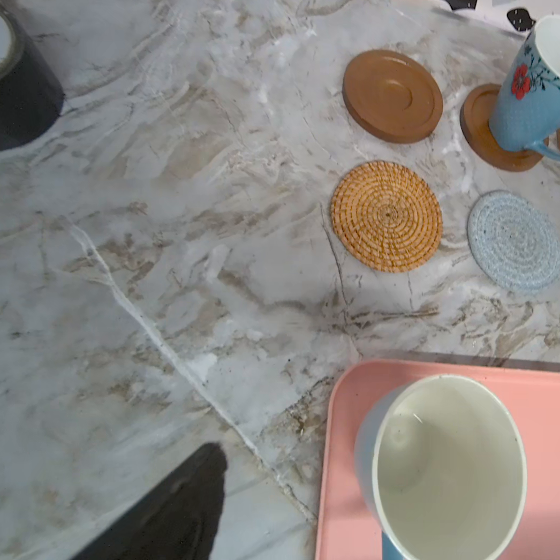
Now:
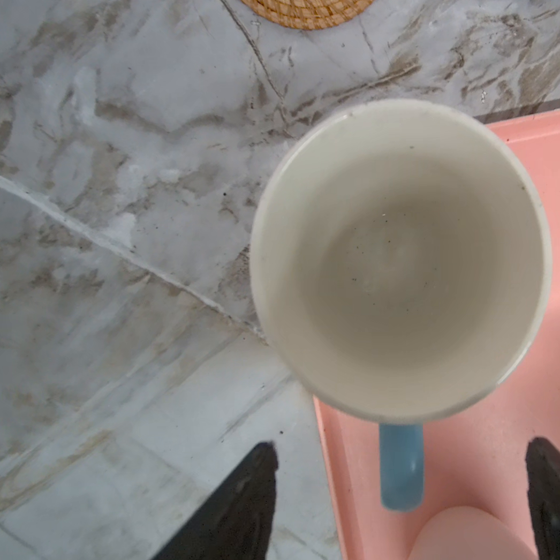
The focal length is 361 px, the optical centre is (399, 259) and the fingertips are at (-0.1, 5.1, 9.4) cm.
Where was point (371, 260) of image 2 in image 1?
[386, 440]
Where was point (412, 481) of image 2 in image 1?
out of view
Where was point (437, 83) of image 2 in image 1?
[447, 326]
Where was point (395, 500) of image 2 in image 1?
out of view
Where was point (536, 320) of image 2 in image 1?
[506, 539]
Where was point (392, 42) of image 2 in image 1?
[425, 292]
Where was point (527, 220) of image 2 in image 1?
[515, 460]
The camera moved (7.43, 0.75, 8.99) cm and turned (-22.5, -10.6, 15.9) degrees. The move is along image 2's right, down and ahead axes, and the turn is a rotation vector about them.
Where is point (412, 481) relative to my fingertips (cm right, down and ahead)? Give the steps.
In image 1: out of view, so can't triangulate
Estimated depth ≈ 10.8 cm
Right of the camera ≈ 0.4 cm
Down from the camera ≈ 6.2 cm
From the fingertips = (right, down, depth) - fingertips = (0.4, 6.2, 10.8) - (-0.1, 5.1, 9.4) = (0.5, 1.1, 1.4) cm
Between the fingers? maybe
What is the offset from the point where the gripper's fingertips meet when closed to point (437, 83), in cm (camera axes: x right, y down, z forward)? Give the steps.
In image 1: (447, 326)
Lens distortion: small
Without the rotation = (447, 326) rotated by (22.5, 10.6, -15.9) degrees = (516, 157)
Parallax in x = 516 - 437 = 79 px
Pixels from centre = 516 - 399 = 117 px
Depth = (focal length × move right - pixels from centre × move ahead) / parallax = (361 × 7.43 - 117 × 8.99) / 79 = (2682.23 - 1051.83) / 79 = 1630.4 / 79 = 20.6 cm
Right of the camera ≈ 2.2 cm
Down from the camera ≈ -9.4 cm
From the fingertips = (right, down, depth) - fingertips = (2.2, -9.4, 20.6) - (-0.1, 5.1, 9.4) = (2.3, -14.5, 11.2) cm
Between the fingers? no
